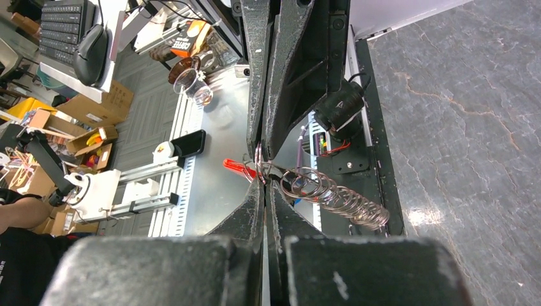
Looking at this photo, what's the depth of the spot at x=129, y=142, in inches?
around 98 inches

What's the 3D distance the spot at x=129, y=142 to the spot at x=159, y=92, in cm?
around 54 centimetres

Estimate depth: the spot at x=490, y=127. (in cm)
around 46 centimetres

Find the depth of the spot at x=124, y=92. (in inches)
around 110 inches

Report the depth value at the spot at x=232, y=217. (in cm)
around 9 centimetres

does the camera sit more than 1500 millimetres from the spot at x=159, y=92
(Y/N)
Y

